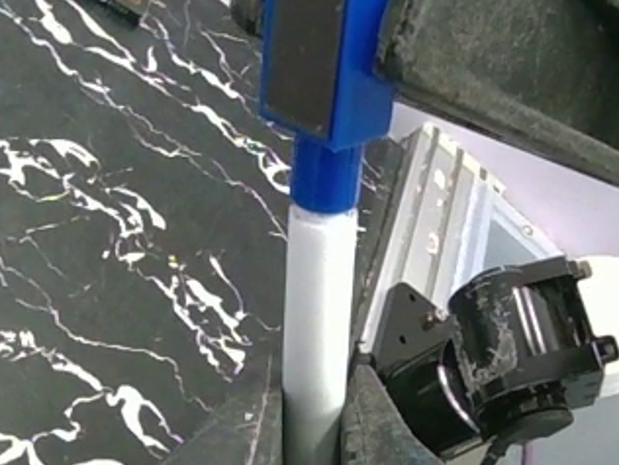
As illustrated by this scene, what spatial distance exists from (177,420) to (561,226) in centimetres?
47.4

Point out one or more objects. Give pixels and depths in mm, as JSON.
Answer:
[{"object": "white pen", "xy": [318, 344], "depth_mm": 114}]

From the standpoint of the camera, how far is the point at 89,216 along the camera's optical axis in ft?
1.518

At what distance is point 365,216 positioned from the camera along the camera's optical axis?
0.620 meters

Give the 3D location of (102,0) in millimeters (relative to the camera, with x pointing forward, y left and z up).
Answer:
(552, 132, 148)

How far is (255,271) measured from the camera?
519 mm

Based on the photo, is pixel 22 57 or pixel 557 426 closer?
pixel 557 426

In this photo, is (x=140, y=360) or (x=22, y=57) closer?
(x=140, y=360)

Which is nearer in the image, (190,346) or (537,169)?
(190,346)

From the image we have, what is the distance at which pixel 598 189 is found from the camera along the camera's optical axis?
74.7 cm

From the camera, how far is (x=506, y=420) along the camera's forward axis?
1.435ft

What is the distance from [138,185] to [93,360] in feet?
0.390

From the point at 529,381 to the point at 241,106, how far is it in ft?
0.930

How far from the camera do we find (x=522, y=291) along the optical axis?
1.450 ft

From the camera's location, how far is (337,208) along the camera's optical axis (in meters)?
0.107

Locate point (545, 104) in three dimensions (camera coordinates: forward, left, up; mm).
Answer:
(127, -35, 19)

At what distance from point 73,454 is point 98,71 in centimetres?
24.2

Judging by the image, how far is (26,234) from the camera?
43.2 centimetres
